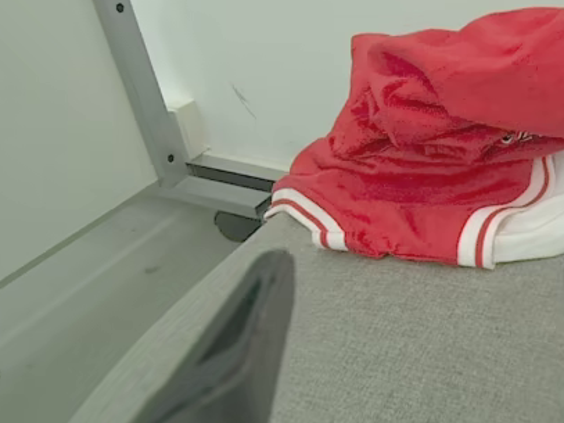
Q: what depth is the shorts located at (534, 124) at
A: about 289 millimetres
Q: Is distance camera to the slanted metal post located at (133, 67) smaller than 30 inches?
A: nope
